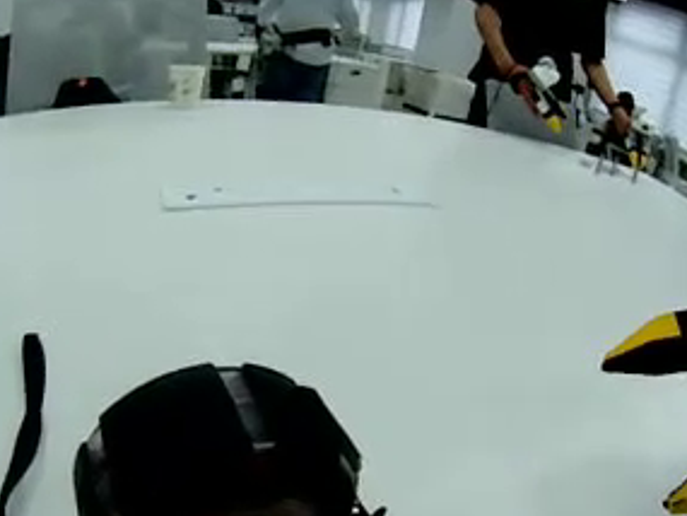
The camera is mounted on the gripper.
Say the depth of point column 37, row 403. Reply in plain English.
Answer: The depth of point column 37, row 403 is 8.5 in.
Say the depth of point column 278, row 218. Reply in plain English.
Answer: The depth of point column 278, row 218 is 18.8 in.
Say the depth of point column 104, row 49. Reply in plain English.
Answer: The depth of point column 104, row 49 is 39.3 in.
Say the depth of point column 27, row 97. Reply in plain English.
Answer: The depth of point column 27, row 97 is 36.9 in.
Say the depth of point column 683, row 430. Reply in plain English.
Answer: The depth of point column 683, row 430 is 11.9 in.
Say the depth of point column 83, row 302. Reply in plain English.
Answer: The depth of point column 83, row 302 is 12.1 in.
